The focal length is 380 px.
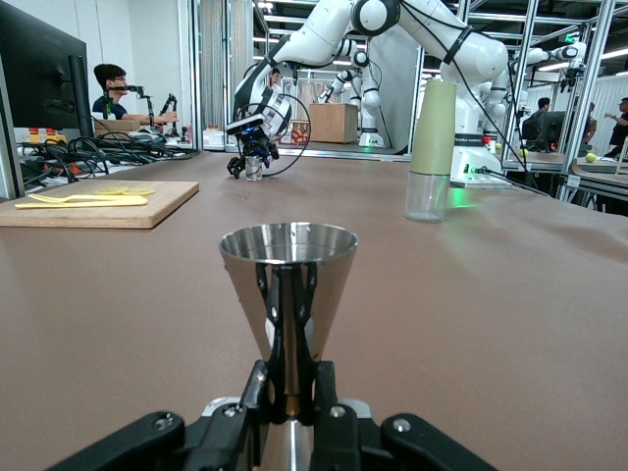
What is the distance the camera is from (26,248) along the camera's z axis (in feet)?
1.444

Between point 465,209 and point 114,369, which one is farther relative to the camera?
point 465,209

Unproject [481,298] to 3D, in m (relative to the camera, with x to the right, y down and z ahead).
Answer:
(0.161, 0.058, 0.371)

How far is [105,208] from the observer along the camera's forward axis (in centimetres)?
57.3

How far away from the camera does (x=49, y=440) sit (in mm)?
186

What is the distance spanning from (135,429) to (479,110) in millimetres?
1180

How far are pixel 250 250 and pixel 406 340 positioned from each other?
0.198 meters

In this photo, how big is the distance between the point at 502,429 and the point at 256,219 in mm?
487

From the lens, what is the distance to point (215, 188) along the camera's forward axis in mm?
888

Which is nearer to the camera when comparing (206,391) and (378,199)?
(206,391)

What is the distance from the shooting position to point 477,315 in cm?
33.9

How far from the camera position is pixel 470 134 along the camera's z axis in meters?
1.095

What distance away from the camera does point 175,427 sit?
10.9cm

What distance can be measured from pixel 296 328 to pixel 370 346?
0.585ft

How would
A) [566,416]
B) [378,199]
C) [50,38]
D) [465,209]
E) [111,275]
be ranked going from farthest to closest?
1. [50,38]
2. [378,199]
3. [465,209]
4. [111,275]
5. [566,416]

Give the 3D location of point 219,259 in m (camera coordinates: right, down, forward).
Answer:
(-0.114, 0.023, 0.441)

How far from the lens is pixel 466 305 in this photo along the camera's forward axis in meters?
0.355

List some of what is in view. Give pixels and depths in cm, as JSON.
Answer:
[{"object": "upright jigger", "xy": [287, 265], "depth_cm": 10.7}]
